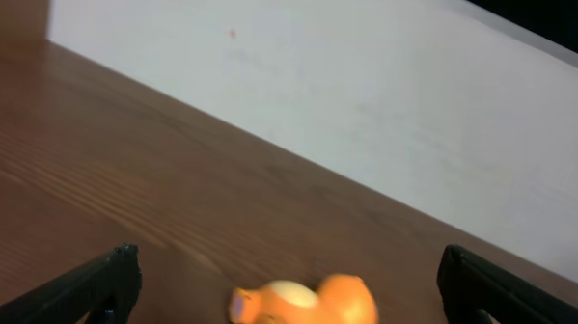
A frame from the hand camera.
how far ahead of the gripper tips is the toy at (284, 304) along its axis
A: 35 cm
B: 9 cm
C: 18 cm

B

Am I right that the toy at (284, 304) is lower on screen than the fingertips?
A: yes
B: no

A

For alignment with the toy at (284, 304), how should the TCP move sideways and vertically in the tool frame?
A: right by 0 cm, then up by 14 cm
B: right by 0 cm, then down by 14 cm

B

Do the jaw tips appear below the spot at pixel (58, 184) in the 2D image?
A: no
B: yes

B

